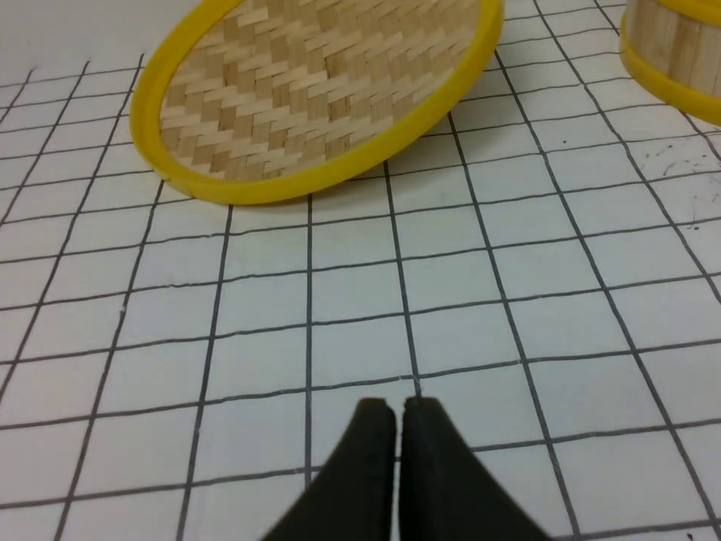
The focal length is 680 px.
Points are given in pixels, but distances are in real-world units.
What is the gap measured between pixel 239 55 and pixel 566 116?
0.768 feet

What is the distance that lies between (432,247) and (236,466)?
15.2 cm

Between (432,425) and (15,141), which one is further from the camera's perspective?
(15,141)

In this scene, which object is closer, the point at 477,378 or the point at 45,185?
the point at 477,378

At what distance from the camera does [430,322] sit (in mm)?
317

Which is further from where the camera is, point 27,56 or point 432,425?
point 27,56

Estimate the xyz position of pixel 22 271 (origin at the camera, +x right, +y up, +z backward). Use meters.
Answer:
(-0.187, -0.001, -0.383)

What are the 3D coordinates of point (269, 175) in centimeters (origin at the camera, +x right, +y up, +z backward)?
(-5.3, 5.6, -40.3)

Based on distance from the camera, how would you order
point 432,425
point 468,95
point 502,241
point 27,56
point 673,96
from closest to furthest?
point 432,425, point 502,241, point 673,96, point 468,95, point 27,56

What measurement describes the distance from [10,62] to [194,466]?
462 mm

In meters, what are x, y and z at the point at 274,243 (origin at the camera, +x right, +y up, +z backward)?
(-0.047, 0.015, -0.376)

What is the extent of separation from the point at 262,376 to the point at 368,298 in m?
0.065

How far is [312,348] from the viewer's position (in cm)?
31.4

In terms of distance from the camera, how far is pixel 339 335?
31.9 centimetres

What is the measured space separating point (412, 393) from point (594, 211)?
15.4 cm

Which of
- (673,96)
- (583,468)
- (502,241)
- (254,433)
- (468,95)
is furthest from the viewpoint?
(468,95)

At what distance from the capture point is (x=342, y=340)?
31.6 centimetres

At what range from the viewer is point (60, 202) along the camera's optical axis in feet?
1.417

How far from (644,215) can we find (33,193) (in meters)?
0.370

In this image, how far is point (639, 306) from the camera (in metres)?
0.308

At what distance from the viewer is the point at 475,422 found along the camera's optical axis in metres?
0.273

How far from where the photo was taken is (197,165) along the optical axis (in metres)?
0.422

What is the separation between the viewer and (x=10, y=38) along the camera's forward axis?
1.878 ft
